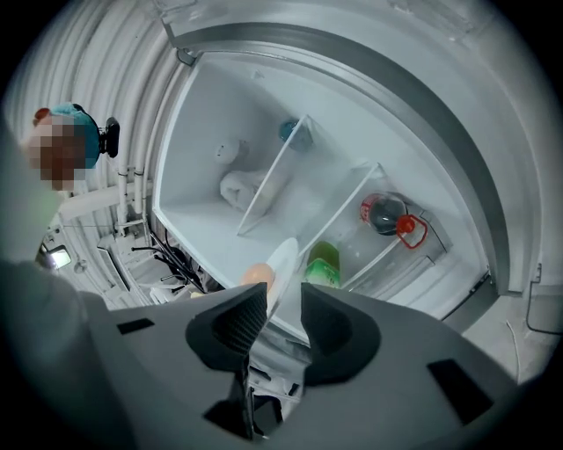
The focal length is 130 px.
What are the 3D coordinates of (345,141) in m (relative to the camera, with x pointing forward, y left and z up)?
(0.275, -0.153, 0.197)

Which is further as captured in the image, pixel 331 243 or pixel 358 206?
pixel 331 243

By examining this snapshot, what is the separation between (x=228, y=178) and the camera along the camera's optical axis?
0.454m

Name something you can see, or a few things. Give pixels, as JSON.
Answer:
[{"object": "egg", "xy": [257, 274]}]

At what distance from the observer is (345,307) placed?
6.9 centimetres

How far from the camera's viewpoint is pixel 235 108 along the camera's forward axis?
0.306 m

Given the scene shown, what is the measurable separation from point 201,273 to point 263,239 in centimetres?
44.4

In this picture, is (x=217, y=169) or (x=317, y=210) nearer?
(x=217, y=169)

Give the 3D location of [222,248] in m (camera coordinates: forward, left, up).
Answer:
(0.363, 0.174, -0.073)

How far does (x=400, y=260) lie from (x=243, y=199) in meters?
0.562

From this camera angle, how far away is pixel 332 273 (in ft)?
1.219

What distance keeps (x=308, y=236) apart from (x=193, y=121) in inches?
24.32

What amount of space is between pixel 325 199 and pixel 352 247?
0.250 metres

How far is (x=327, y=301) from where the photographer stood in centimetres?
8.0

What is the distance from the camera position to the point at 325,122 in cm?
24.1

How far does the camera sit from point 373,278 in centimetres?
31.8

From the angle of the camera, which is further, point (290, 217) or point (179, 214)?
point (290, 217)

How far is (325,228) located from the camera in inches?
12.85
